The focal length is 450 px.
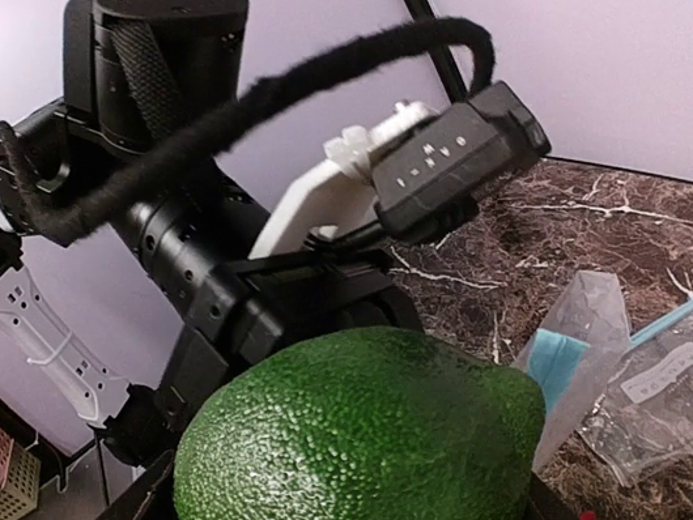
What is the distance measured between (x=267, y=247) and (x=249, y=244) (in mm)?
18

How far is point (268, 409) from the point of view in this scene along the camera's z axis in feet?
0.216

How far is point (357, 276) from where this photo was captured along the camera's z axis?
156mm

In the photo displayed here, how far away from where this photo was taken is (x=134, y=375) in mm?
679

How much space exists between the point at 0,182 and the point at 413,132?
0.207 m

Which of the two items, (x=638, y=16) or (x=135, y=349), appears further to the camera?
(x=135, y=349)

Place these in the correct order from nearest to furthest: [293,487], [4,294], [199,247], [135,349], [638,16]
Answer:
[293,487] < [199,247] < [4,294] < [638,16] < [135,349]

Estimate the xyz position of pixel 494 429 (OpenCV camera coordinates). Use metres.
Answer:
(0.024, 0.027, 0.066)

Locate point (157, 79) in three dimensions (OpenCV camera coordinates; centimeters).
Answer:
(-5.9, -5.7, 12.5)

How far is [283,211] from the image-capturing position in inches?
5.41

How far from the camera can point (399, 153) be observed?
4.90 inches

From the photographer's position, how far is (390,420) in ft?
0.202

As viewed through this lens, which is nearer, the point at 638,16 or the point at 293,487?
the point at 293,487

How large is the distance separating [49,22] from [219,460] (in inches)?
26.71

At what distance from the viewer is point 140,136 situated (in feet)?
0.472

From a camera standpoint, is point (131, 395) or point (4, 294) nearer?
point (4, 294)

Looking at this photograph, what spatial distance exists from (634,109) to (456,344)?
0.423 m

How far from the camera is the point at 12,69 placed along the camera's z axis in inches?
18.38

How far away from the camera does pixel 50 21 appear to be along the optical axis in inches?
18.66

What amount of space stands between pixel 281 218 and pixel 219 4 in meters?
0.078

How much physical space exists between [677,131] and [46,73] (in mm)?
881

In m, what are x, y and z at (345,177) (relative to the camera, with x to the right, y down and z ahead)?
(0.000, -0.025, 0.133)

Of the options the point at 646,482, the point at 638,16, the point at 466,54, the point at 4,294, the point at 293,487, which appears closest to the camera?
the point at 293,487
